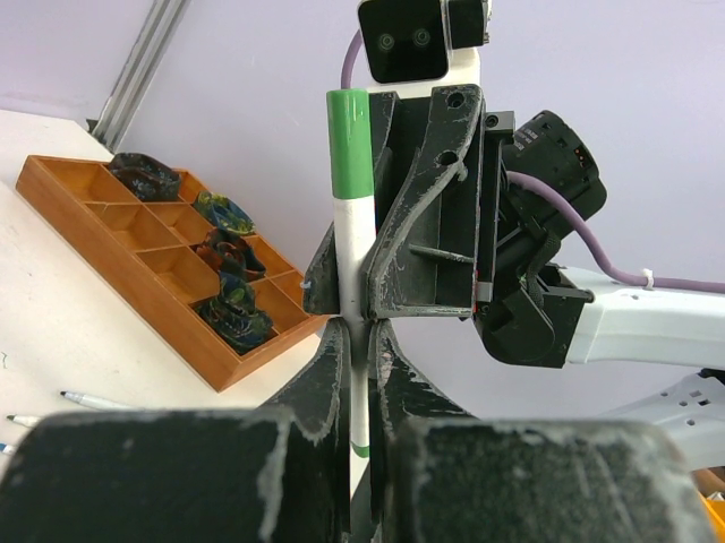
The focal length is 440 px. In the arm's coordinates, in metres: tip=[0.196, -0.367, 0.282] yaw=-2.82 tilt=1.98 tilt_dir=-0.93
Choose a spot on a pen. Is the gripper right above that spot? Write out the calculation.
Pen: pixel (86, 401)
Spot straight below the gripper: (362, 327)
Offset right in the image ≈ -0.096 m
Offset up in the image ≈ 0.166 m (as if seen from straight overhead; perspective puts the point's pixel below the landing spot)
Image right, in the arm's axes = (cos(yaw), sin(yaw)) = (cos(-2.82), sin(-2.82)) = (-0.949, -0.316)
Image up, in the arm's axes = (-sin(yaw), cos(yaw)) = (0.316, -0.949)
Move = offset right * image right + offset up * image up = -0.096 * (-0.949, -0.316) + 0.166 * (0.316, -0.949) = (0.144, -0.127) m
Target = tip + move = (0.196, -0.367) + (0.144, -0.127) = (0.340, -0.494) m
Length of the move = sqrt(0.144^2 + (-0.127)^2) = 0.192 m
Lined up (within 0.02 m)? 0.192 >= 0.02, so no
